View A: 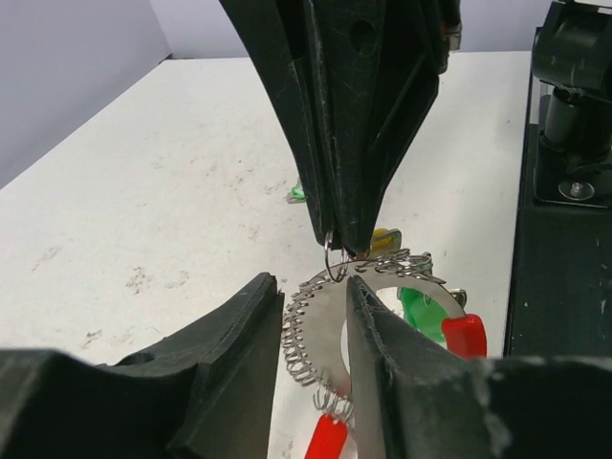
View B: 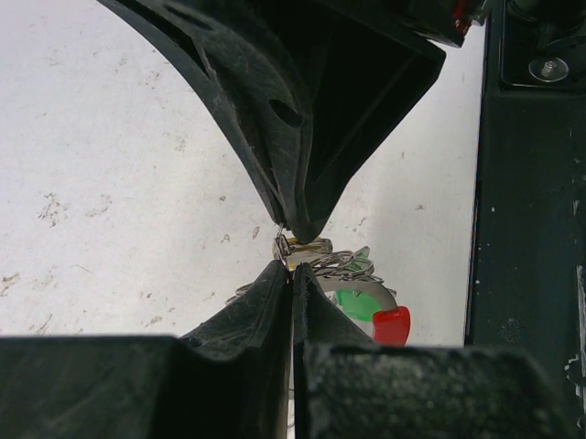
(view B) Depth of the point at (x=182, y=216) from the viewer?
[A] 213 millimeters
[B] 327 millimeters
[B] 327 millimeters
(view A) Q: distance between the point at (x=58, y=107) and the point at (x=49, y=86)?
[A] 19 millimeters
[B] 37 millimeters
[B] 37 millimeters
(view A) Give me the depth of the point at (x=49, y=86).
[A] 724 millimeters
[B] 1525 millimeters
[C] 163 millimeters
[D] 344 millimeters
[A] 724 millimeters
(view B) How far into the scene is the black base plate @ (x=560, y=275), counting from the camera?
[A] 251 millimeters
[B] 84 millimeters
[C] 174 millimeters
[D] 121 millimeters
[A] 251 millimeters
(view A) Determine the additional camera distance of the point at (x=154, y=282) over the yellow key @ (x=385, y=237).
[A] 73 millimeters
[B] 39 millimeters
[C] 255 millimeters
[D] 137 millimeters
[C] 255 millimeters
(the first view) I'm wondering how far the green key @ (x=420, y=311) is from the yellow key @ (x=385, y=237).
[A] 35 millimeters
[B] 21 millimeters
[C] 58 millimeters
[A] 35 millimeters
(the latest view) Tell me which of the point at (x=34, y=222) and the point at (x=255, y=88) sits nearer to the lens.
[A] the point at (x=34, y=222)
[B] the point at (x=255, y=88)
[B] the point at (x=255, y=88)
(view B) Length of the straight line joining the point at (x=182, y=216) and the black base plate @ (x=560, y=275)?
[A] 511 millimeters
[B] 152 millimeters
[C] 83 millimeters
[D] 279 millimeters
[D] 279 millimeters
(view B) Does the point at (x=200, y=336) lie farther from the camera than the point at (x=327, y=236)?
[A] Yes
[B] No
[B] No
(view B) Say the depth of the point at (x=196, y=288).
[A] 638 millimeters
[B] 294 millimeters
[B] 294 millimeters
